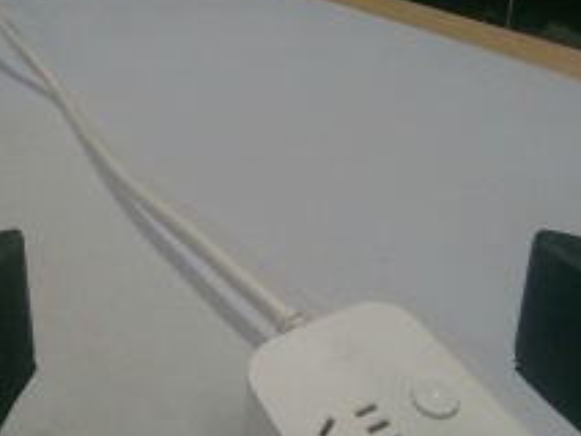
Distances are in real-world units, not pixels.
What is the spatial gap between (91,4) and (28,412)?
0.44 m

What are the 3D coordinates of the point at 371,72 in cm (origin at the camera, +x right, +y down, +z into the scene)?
(5.6, -10.4, 43.9)

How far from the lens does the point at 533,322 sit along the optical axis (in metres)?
0.10

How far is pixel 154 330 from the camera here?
247mm

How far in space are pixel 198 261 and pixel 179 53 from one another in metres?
0.24

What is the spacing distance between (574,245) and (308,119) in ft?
0.98

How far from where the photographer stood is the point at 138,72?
43.5 cm

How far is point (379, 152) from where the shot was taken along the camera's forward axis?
35.9cm

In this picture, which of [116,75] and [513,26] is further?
[513,26]

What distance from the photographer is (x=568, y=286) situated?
0.298ft

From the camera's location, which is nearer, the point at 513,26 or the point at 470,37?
the point at 470,37

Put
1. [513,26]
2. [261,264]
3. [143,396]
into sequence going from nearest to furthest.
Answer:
[143,396]
[261,264]
[513,26]

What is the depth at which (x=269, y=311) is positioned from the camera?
0.24 m

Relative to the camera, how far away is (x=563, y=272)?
3.61 inches

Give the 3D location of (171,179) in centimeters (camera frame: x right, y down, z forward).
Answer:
(-6.8, -2.2, 33.1)

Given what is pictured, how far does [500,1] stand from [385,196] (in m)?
1.73

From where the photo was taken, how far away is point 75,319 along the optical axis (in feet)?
0.81

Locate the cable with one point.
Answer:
(132,185)
